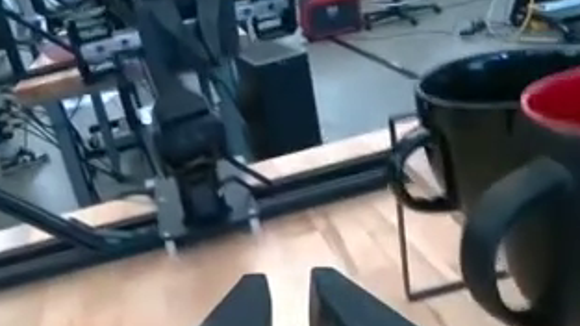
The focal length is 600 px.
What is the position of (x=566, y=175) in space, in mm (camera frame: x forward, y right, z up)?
(240, 103, -5)

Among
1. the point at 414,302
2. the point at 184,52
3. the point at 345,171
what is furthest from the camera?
the point at 345,171

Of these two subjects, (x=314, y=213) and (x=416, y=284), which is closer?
(x=416, y=284)

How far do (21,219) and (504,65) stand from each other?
1.817ft

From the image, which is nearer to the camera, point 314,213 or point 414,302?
point 414,302

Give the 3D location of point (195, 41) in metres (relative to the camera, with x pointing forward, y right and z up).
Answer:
(0.437, -0.069, 0.087)

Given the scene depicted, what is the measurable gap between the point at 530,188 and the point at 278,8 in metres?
0.32

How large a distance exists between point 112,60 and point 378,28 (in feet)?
15.19

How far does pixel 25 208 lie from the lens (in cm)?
68.9

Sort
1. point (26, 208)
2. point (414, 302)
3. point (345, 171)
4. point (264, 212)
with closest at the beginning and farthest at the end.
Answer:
point (414, 302)
point (26, 208)
point (264, 212)
point (345, 171)

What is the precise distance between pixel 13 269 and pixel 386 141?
0.55 m

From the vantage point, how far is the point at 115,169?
114.79 inches

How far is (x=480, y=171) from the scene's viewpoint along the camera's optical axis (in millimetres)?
356

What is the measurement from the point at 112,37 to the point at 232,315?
1.373 ft

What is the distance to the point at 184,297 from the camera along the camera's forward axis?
0.63 meters

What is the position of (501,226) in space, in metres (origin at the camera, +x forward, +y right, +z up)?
(0.235, 0.079, -0.024)

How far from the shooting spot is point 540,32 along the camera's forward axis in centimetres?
392.5

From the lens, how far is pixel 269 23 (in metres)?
0.52

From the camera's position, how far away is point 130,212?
833 millimetres

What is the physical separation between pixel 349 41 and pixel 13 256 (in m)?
4.20

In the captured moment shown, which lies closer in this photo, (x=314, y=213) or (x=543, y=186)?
(x=543, y=186)

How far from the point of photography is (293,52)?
2.60 m

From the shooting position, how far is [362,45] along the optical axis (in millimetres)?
4553
